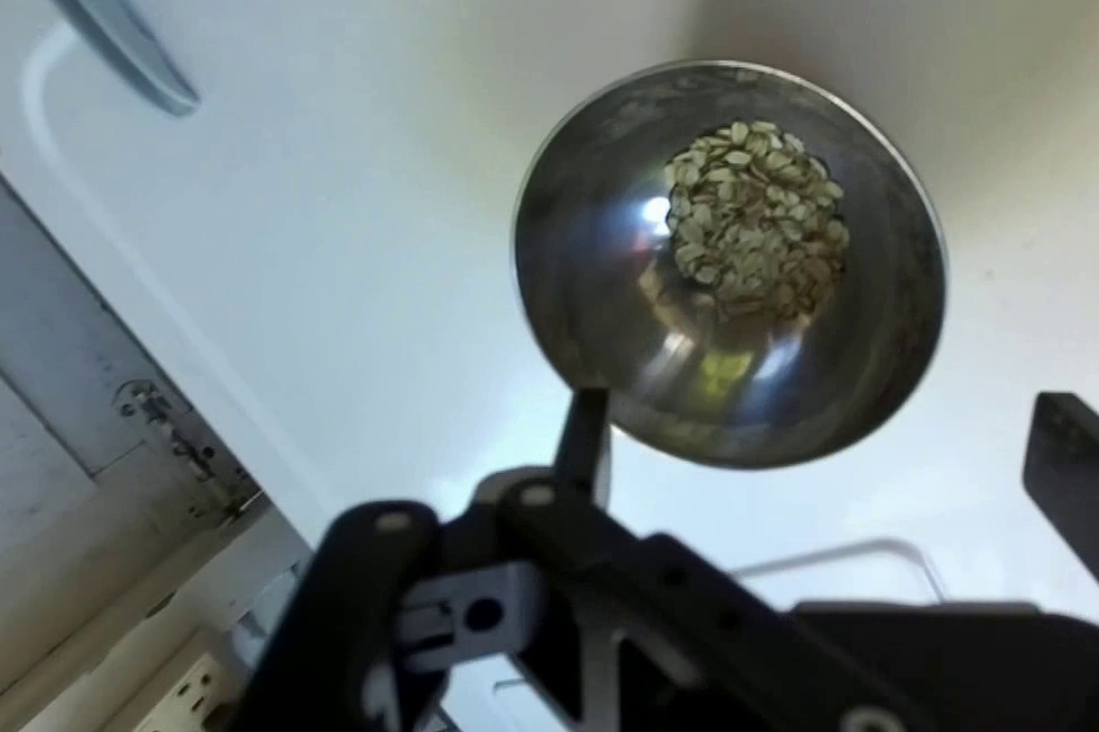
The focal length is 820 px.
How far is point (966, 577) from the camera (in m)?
0.316
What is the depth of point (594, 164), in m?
0.231
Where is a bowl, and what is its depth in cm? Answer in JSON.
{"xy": [748, 393], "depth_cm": 25.5}
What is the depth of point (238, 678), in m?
0.509
